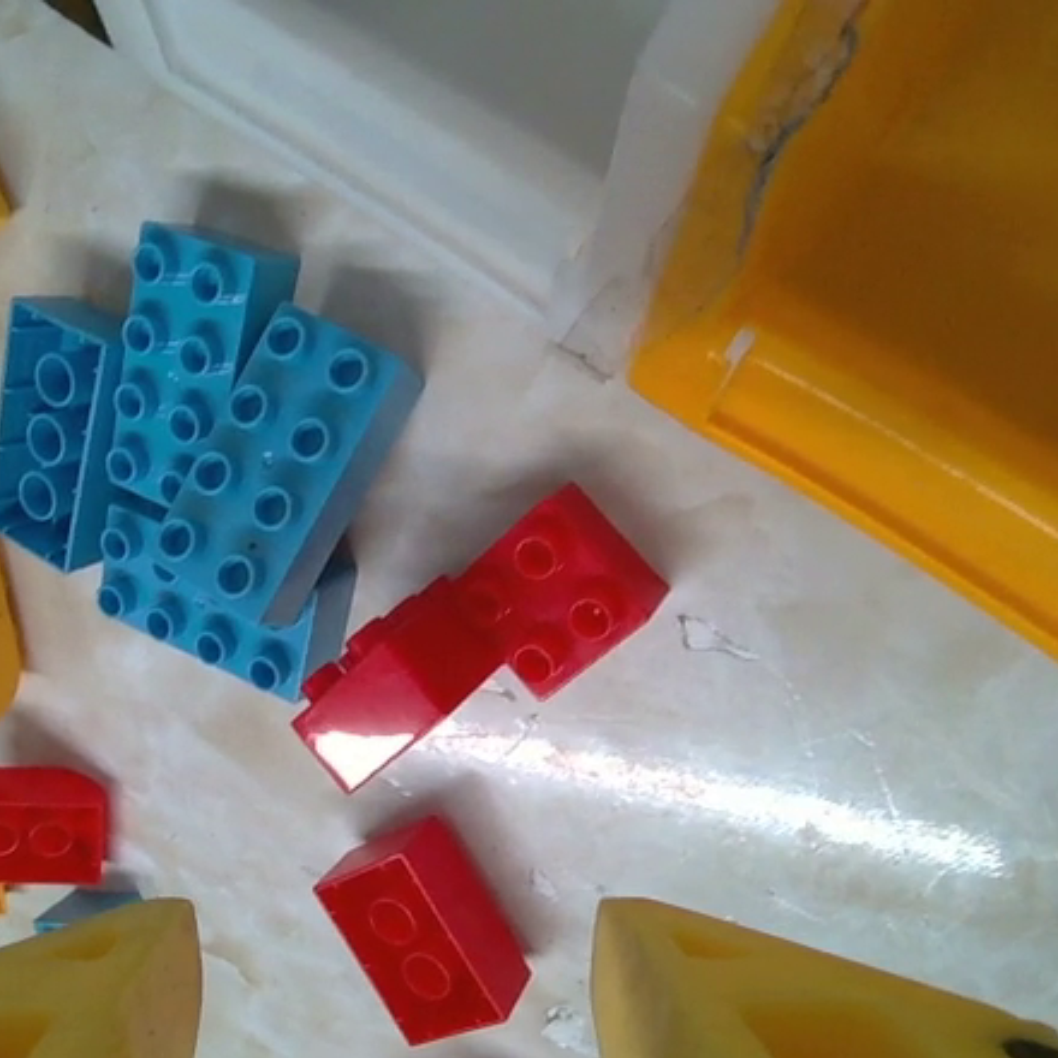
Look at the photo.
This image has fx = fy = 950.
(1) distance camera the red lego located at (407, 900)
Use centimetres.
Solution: 22.8 cm
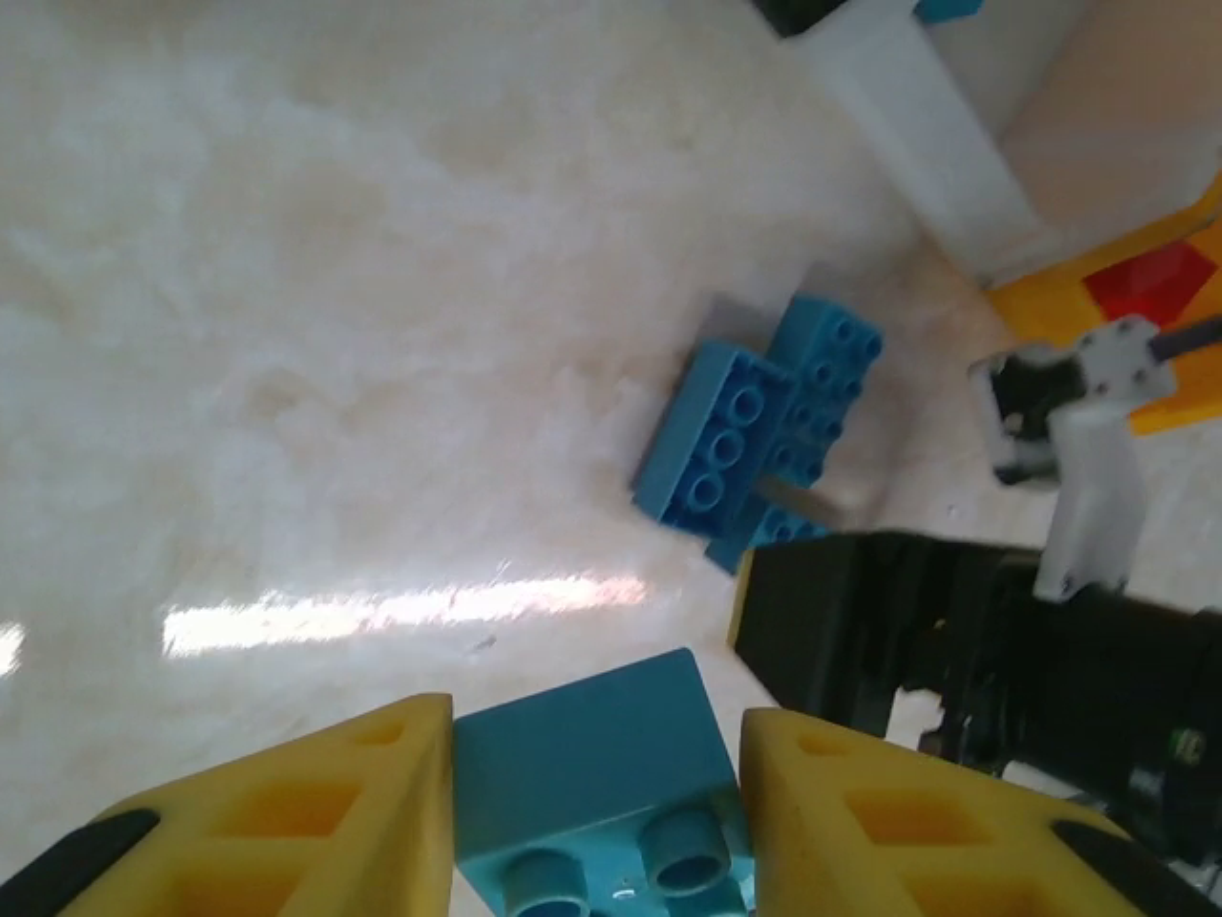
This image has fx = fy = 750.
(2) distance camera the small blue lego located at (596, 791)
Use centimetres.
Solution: 8.1 cm
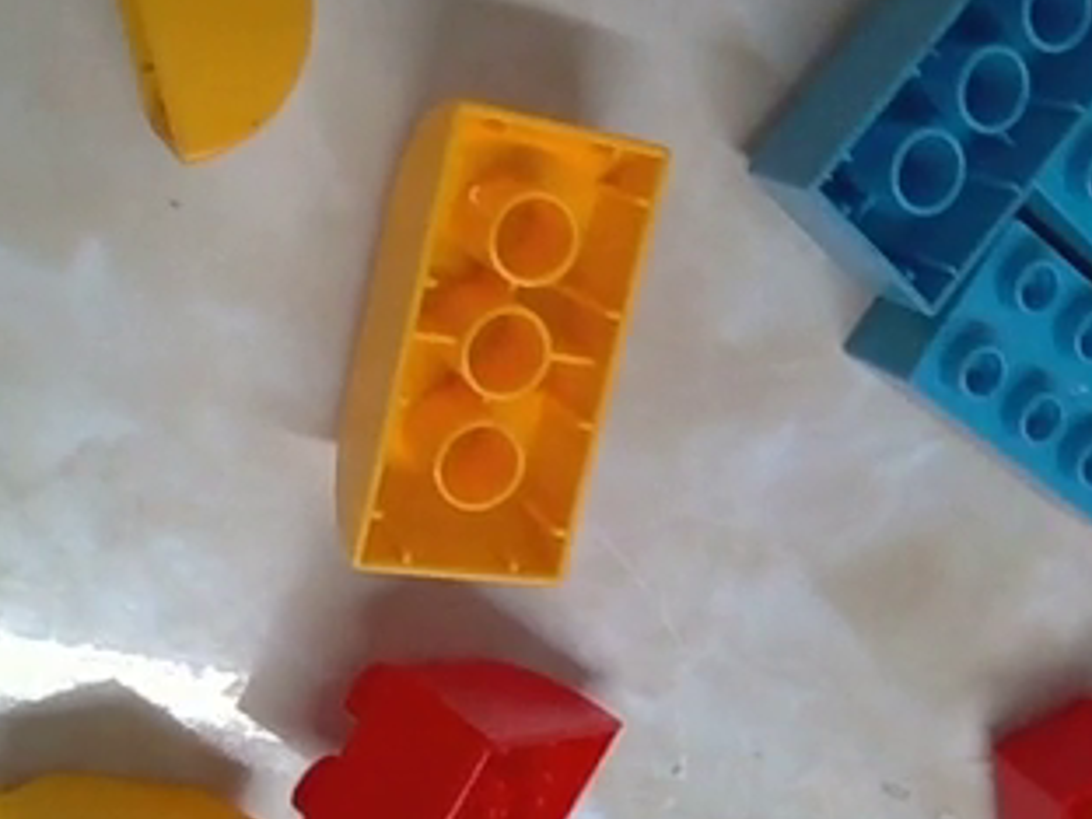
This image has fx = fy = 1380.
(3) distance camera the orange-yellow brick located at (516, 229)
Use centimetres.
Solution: 18.7 cm
